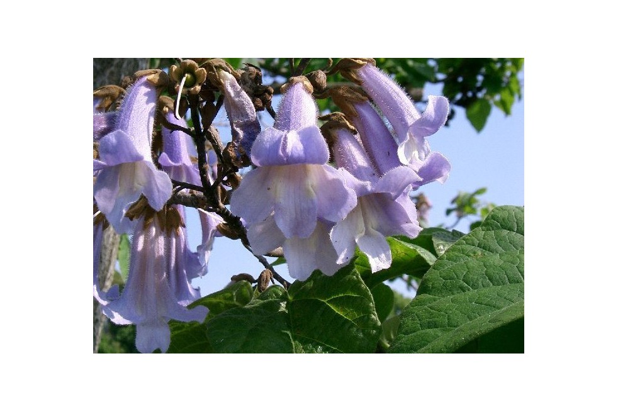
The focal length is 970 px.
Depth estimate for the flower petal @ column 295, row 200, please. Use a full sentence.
From the viewpoint of this photo, the flower petal @ column 295, row 200 is 304 mm away.
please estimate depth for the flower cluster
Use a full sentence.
Seen from the camera, the flower cluster lies at a depth of 307 mm.
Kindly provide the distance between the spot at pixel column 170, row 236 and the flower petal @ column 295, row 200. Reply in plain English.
Straight-line distance, the spot at pixel column 170, row 236 to the flower petal @ column 295, row 200: 89 mm.
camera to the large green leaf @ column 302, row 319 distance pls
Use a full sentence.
The picture puts the large green leaf @ column 302, row 319 at a depth of 343 mm.
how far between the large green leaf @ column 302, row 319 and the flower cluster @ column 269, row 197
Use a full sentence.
The real-world distance between the large green leaf @ column 302, row 319 and the flower cluster @ column 269, row 197 is approximately 57 mm.
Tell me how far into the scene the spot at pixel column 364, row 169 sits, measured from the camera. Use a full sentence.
The spot at pixel column 364, row 169 has a depth from the camera of 321 mm.
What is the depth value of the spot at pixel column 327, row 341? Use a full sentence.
The depth of the spot at pixel column 327, row 341 is 338 mm.
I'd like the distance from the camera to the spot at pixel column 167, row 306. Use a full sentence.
Looking through the camera, the spot at pixel column 167, row 306 is about 364 mm away.
